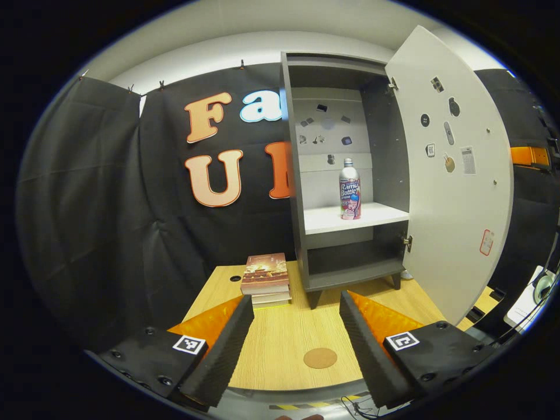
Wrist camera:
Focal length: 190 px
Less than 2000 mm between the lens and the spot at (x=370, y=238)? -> Yes
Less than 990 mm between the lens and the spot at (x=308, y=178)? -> Yes
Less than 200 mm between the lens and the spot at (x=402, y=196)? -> No
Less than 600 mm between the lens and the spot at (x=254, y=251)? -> No
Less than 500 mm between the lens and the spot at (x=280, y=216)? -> No
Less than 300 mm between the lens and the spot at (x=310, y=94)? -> No
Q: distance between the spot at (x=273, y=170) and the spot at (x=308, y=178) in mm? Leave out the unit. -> 250
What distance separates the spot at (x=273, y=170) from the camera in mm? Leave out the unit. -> 944
